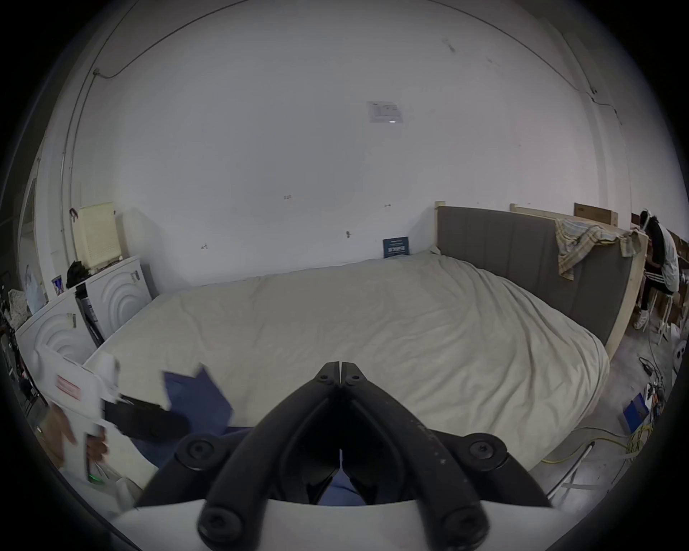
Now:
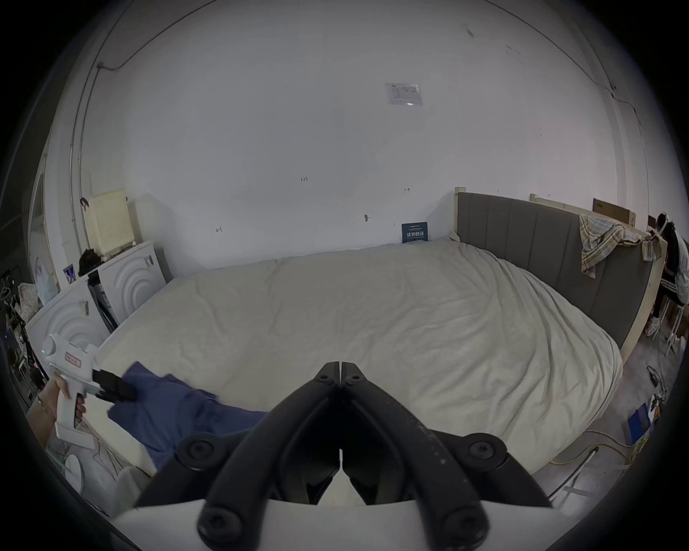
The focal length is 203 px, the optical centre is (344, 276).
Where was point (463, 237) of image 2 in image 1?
[443, 249]
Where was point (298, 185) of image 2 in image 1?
[281, 203]
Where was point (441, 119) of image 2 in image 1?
[420, 135]
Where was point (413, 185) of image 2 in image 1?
[393, 201]
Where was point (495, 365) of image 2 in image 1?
[474, 371]
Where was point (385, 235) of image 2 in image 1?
[367, 250]
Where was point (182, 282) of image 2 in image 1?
[168, 298]
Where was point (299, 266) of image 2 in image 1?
[283, 282]
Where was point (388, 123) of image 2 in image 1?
[369, 141]
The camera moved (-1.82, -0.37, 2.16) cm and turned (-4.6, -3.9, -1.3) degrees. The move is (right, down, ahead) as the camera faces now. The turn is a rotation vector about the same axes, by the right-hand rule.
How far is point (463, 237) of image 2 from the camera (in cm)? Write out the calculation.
In image 1: (443, 249)
Lens distortion: too large to triangulate
Estimated depth ≈ 106.9 cm
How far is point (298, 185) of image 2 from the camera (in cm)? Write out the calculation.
In image 1: (281, 203)
Lens distortion: too large to triangulate
Estimated depth ≈ 112.0 cm
